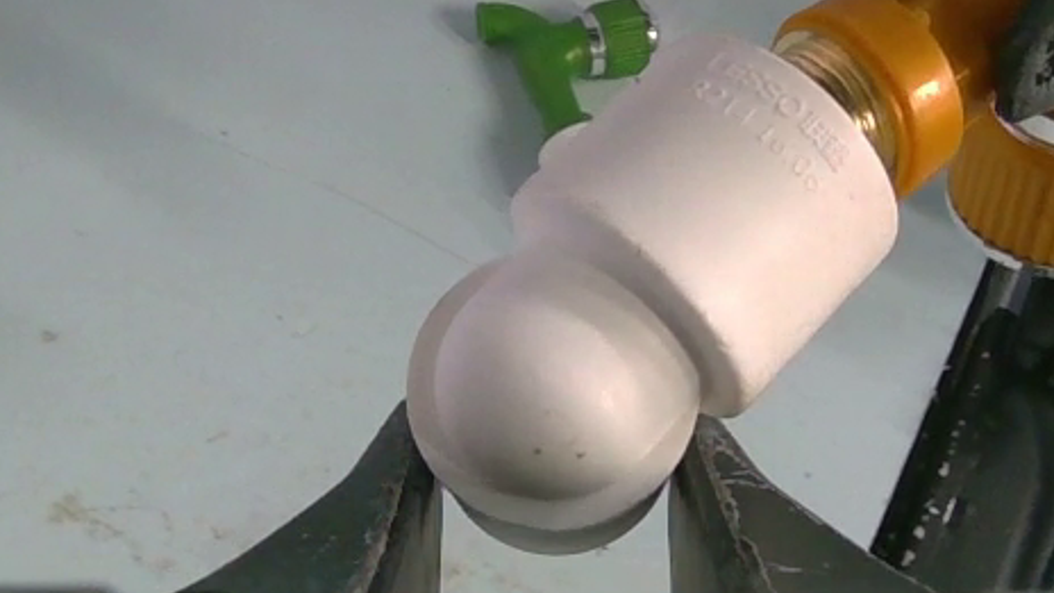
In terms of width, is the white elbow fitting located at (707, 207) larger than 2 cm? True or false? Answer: true
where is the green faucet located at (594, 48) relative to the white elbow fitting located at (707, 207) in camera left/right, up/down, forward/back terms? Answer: 0.8 cm to the left, then 11.1 cm up, then 36.1 cm forward
